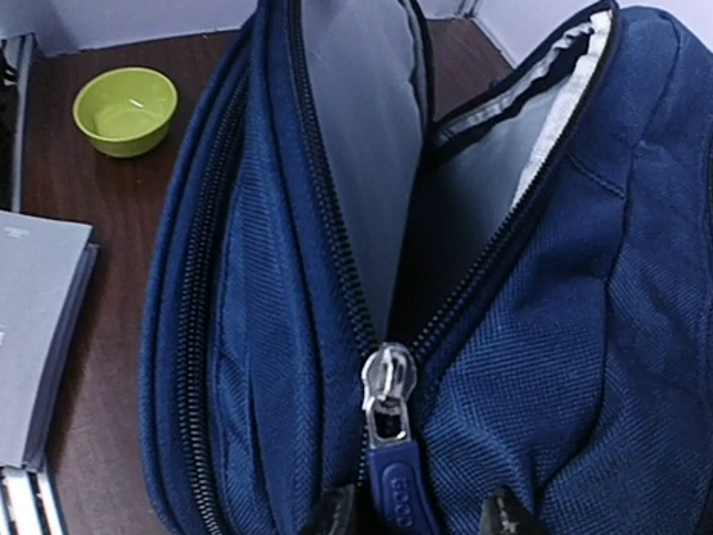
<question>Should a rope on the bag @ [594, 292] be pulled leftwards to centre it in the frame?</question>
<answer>yes</answer>
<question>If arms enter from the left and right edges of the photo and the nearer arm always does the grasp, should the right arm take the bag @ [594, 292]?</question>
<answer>yes</answer>
